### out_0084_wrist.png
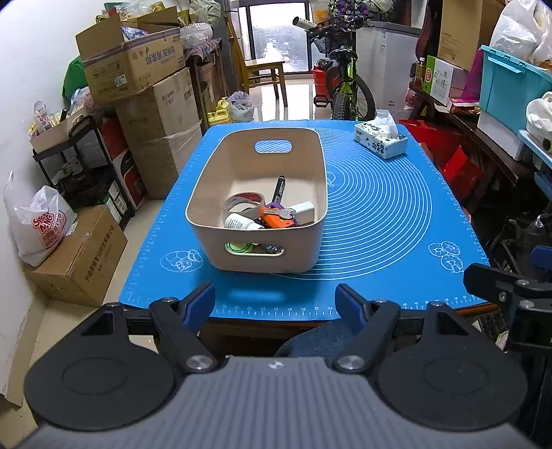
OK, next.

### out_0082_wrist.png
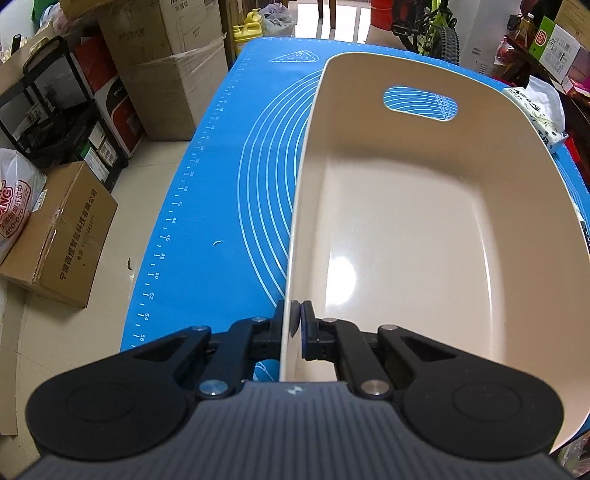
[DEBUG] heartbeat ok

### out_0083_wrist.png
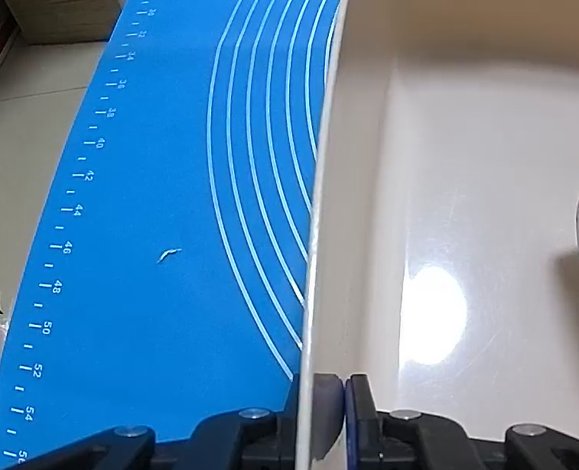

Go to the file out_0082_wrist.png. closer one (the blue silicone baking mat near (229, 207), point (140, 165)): blue silicone baking mat near (229, 207)
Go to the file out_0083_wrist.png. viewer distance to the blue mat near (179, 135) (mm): 281
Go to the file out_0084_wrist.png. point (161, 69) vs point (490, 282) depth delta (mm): 813
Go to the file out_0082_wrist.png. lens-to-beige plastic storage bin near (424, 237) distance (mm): 244
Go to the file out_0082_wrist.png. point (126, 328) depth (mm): 208
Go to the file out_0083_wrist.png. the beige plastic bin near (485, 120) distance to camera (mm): 259
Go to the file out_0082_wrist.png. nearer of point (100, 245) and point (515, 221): point (515, 221)
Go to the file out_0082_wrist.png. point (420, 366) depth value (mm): 62
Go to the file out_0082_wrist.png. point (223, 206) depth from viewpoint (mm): 267
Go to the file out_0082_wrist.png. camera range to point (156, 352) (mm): 74
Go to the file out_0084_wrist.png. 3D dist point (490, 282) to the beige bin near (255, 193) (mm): 450
